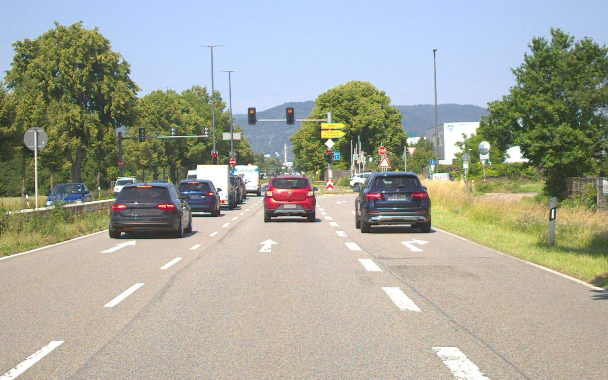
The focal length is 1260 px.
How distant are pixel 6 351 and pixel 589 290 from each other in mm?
8727

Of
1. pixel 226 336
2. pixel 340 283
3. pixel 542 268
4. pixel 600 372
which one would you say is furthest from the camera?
pixel 542 268

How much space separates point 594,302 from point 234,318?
456 cm

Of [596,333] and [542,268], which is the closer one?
[596,333]

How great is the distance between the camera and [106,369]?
9.79 m

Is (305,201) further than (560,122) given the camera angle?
No

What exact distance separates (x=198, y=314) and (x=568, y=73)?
2129 inches

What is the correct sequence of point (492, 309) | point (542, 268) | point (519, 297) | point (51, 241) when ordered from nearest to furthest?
point (492, 309)
point (519, 297)
point (542, 268)
point (51, 241)

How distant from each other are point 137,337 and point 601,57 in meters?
57.4

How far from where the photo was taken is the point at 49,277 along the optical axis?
18530 millimetres

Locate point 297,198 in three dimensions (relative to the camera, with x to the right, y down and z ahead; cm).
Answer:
(-22, 29, 4094)

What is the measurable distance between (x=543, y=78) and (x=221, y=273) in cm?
4842

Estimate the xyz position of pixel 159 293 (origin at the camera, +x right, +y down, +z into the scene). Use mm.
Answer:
(-1850, 1321, 16177)

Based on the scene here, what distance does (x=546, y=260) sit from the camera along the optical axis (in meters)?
21.9

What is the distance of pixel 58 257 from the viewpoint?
23499 millimetres

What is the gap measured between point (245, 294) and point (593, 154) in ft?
165

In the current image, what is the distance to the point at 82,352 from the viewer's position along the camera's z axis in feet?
35.2

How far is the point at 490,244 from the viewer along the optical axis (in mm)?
27662

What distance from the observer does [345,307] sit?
1445 cm

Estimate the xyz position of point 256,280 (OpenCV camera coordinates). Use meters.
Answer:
(-0.69, 1.29, 18.17)

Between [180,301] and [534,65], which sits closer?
[180,301]

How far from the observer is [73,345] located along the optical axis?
11.2 metres

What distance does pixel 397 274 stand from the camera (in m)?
19.3
